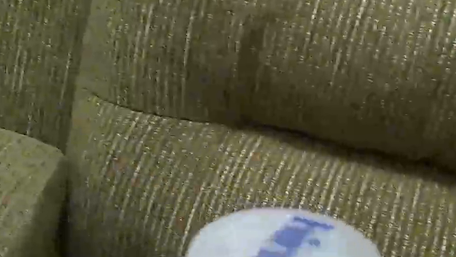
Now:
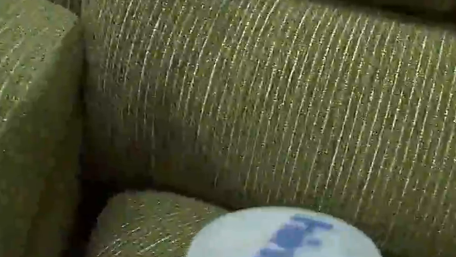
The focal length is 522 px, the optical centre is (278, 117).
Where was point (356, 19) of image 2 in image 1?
[333, 165]
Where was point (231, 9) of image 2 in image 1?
[211, 154]
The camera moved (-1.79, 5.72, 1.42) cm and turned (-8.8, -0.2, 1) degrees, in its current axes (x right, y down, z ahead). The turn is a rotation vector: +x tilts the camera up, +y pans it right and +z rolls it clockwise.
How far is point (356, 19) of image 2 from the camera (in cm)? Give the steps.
Match in image 1: (333, 165)
Lens distortion: small
Without the rotation = (333, 165) rotated by (8.8, 0.2, -1) degrees = (335, 84)
Parallax in y = 84 − 19 = 65 px
Pixels from centre = 84 − 117 = -33 px
Depth = (focal length × move down − pixels from centre × move ahead) ÷ parallax = (522 × 5.72 − (-33) × 1.42) ÷ 65 = (2985.84 − (-46.86)) ÷ 65 = 3032.7 ÷ 65 = 46.7 cm
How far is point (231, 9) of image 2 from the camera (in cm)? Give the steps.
Match in image 1: (211, 154)
Lens distortion: small
Without the rotation = (211, 154) rotated by (8.8, 0.2, -1) degrees = (213, 75)
Parallax in y = 75 − 9 = 66 px
Pixels from centre = 75 − 117 = -42 px
Depth = (focal length × move down − pixels from centre × move ahead) ÷ parallax = (522 × 5.72 − (-42) × 1.42) ÷ 66 = (2985.84 − (-59.64)) ÷ 66 = 3045.48 ÷ 66 = 46.1 cm
